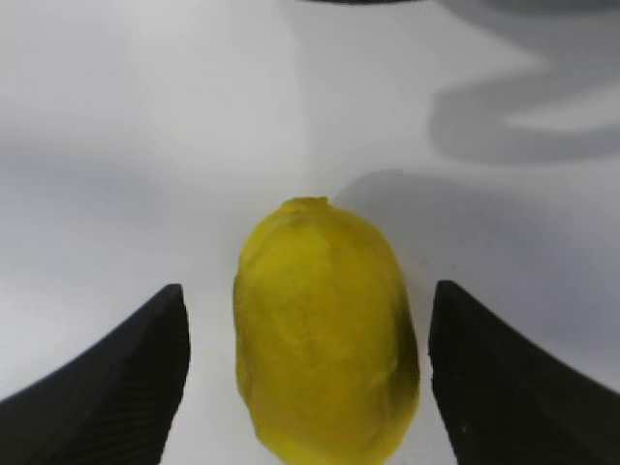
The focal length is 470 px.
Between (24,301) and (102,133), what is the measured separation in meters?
0.063

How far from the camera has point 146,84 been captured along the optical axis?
0.172 metres

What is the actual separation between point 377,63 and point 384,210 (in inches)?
2.11

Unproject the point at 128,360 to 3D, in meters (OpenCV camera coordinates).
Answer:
(-0.032, 0.026, 0.084)

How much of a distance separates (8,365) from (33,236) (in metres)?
0.043

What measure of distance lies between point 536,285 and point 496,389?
0.086m

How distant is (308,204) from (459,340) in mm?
52

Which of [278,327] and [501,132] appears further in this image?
[501,132]

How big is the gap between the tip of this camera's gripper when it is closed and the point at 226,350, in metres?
0.050

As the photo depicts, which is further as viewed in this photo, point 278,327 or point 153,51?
point 153,51

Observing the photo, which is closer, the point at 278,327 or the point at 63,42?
the point at 278,327

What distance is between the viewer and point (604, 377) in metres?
0.153

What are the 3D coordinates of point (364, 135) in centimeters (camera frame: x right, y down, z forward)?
(1.8, -2.8, 16.7)

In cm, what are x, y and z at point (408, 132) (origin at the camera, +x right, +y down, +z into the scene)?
(3.4, -2.9, 16.7)

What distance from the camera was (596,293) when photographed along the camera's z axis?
15.8 cm

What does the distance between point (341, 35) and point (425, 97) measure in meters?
0.038

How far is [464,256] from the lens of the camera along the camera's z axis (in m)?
0.160

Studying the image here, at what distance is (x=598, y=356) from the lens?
0.154 meters

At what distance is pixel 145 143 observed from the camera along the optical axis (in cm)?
16.9

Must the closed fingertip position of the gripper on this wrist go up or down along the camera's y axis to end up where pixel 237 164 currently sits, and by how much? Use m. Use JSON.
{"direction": "up", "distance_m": 0.043}

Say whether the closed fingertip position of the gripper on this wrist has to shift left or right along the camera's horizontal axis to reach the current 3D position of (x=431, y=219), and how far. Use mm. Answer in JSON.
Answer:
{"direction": "right", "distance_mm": 42}

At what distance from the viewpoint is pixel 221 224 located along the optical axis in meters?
0.164

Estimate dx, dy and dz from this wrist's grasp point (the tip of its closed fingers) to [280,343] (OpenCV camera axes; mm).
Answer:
(-6, 3, -14)

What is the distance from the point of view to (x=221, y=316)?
0.160 meters

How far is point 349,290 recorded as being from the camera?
109mm
